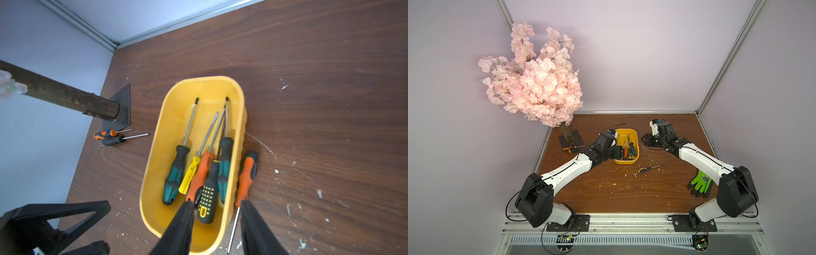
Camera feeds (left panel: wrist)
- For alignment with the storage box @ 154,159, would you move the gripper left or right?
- Left.
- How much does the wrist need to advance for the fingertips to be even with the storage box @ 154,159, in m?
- Roughly 0.157 m ahead of the tips.
